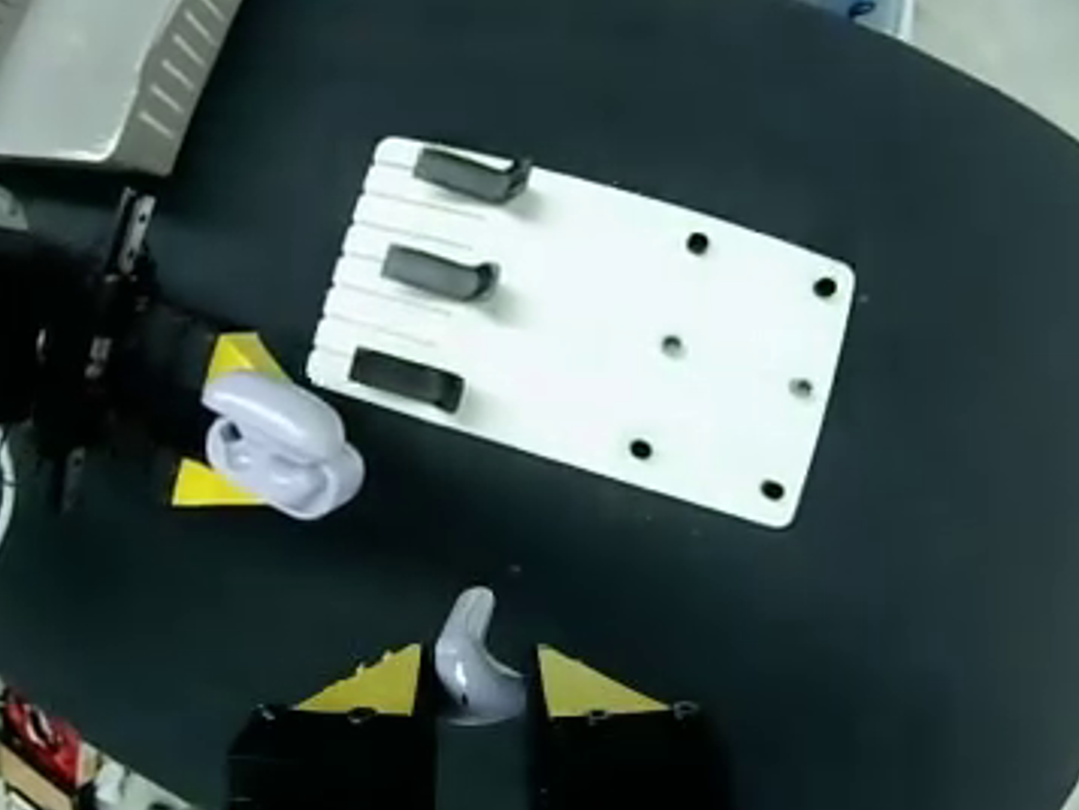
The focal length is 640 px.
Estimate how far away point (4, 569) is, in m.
0.436
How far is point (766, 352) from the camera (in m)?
0.334
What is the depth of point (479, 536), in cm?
36.9
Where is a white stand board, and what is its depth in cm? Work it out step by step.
Position in the image: (654, 346)
Edges: (545, 456), (625, 193)
Size in the image = √((625 − 545)² + (456 − 193)²) = 275 px
Physical size ≈ 15.8 cm
Depth = focal length × physical size ÷ size in the image = 640 × 15.8 ÷ 275 = 36.8 cm
